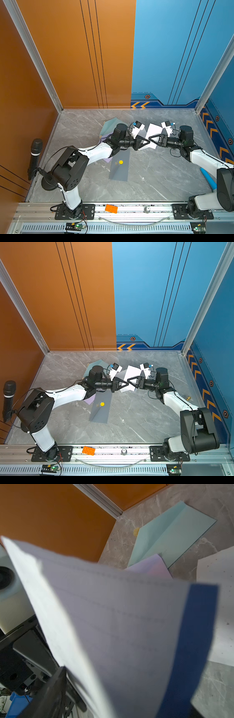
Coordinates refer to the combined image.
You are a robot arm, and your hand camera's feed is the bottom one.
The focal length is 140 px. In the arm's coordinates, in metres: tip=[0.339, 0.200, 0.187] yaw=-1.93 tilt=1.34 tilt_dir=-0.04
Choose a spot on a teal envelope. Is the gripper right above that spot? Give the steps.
Teal envelope: at (173, 530)
Spot straight below the gripper: (224, 697)
Error right in the image ≈ 0.044 m (measured parallel to the ground, though from here the point appears left of the landing spot)
Error up in the image ≈ 0.330 m
Image right, in the arm's axes = (cos(yaw), sin(yaw)) = (cos(-1.93), sin(-1.93)) = (-0.352, -0.936)
Image up, in the arm's axes = (-sin(yaw), cos(yaw)) = (0.936, -0.352)
Move = error right * image right + error up * image up = 0.044 * (-0.352, -0.936) + 0.330 * (0.936, -0.352) = (0.293, -0.157) m
New position = tip + move = (0.339, 0.200) + (0.293, -0.157) = (0.632, 0.043) m
Distance to move = sqrt(0.293^2 + (-0.157)^2) = 0.332 m
Lined up (within 0.02 m)? 0.332 >= 0.02, so no
